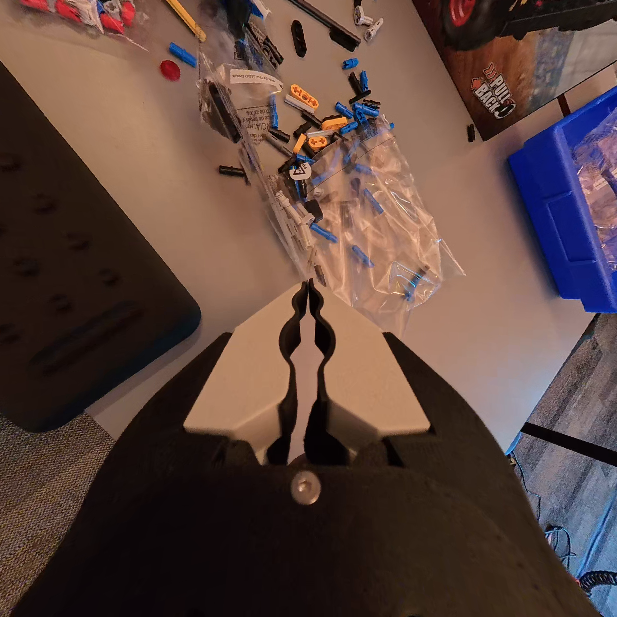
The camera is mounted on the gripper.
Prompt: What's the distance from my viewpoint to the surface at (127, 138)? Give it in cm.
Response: 15.5 cm

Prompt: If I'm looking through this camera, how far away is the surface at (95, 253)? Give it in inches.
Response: 5.3 in

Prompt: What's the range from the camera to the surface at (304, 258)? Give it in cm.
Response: 18.4 cm

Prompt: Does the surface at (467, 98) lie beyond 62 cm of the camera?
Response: no

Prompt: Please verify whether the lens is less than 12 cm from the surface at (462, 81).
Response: no

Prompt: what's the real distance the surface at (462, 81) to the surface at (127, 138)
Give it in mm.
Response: 303 mm

